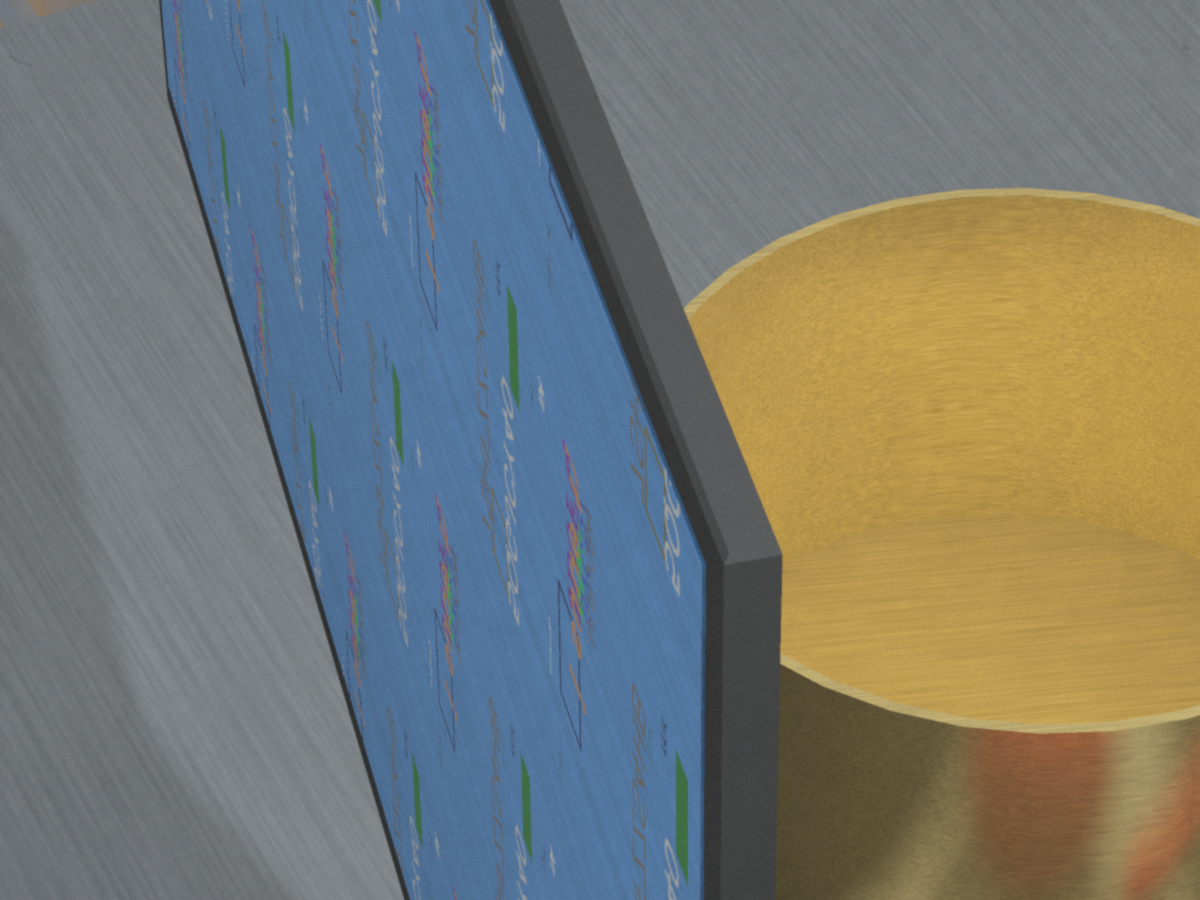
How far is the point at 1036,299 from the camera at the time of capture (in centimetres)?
129.0

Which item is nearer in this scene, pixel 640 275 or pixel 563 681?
pixel 640 275

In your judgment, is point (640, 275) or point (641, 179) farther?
point (641, 179)

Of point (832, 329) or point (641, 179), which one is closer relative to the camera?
point (832, 329)

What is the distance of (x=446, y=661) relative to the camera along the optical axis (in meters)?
0.909

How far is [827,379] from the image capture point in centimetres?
129.3

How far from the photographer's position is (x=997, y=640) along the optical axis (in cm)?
130.3

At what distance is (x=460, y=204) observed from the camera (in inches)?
31.41

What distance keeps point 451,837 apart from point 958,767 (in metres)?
0.220

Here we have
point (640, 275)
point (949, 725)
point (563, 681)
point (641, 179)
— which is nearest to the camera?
point (640, 275)

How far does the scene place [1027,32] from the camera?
1511mm

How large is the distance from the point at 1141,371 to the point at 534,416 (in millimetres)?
558

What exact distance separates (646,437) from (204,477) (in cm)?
70.3

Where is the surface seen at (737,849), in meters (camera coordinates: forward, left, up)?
(0.672, -0.019, -0.055)

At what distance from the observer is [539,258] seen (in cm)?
73.1

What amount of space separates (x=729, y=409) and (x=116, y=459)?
0.197 m

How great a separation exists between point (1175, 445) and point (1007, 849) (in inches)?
7.56

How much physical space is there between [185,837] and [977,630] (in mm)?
221

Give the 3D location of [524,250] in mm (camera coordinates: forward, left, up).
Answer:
(743, 12, 31)

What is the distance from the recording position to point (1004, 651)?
1300 millimetres

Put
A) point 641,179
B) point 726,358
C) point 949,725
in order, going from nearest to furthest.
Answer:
point 949,725 → point 726,358 → point 641,179

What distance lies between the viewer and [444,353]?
33.23 inches

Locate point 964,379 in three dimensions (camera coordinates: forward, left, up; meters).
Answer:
(1.308, -0.098, 0.019)
